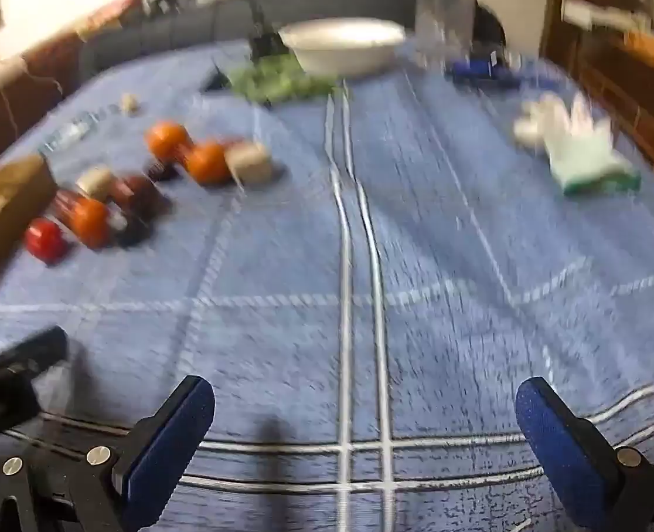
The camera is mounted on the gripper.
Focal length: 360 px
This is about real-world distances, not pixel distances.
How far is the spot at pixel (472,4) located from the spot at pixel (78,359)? ~54 cm
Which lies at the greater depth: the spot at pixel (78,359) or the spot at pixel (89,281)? The spot at pixel (89,281)
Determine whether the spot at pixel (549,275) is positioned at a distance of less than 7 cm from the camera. No
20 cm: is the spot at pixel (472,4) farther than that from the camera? Yes
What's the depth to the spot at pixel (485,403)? ~13 cm
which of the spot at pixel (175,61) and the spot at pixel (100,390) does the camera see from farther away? The spot at pixel (175,61)
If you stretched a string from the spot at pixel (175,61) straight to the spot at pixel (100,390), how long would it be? ~66 cm
